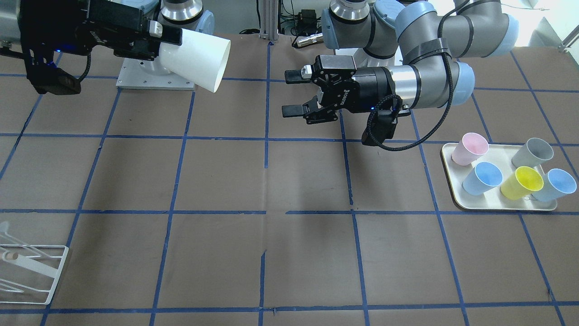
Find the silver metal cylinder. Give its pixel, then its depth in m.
(314, 39), 1.180 m
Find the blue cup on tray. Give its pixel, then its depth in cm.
(485, 176), 89.5 cm
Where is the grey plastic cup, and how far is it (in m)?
(535, 151), 0.931 m
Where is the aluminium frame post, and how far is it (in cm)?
(269, 31), 116.1 cm
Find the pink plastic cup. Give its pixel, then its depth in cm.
(471, 146), 93.9 cm
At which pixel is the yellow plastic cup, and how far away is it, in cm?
(526, 180), 88.4 cm
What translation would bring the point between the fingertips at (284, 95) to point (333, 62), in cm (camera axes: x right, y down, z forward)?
7.4, -3.7, -5.6
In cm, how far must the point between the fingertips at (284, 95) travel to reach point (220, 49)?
13.3
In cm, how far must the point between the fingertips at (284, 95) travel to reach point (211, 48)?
14.2
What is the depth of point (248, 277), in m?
0.769
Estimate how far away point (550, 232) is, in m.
0.862
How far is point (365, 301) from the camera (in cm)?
75.2
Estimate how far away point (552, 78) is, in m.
1.163
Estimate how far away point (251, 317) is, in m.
0.723
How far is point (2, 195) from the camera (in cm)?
83.7
